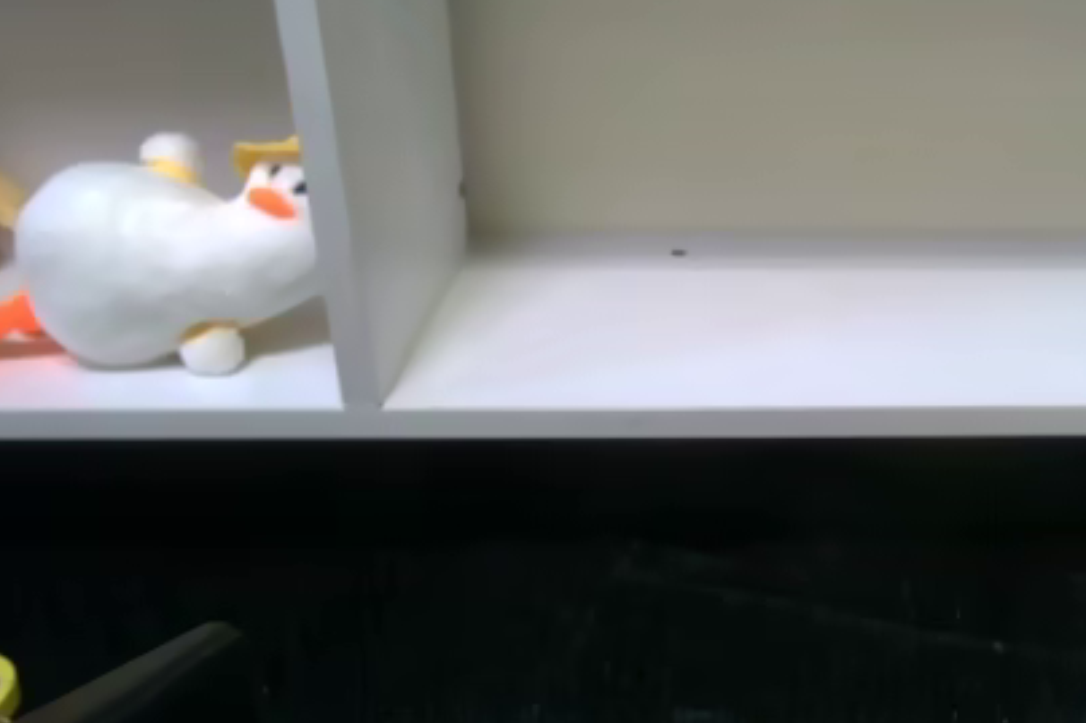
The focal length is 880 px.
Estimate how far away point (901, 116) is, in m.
0.46
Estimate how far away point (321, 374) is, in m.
0.33
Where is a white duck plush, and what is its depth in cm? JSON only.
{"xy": [162, 264], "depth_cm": 31.4}
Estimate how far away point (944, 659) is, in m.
0.33
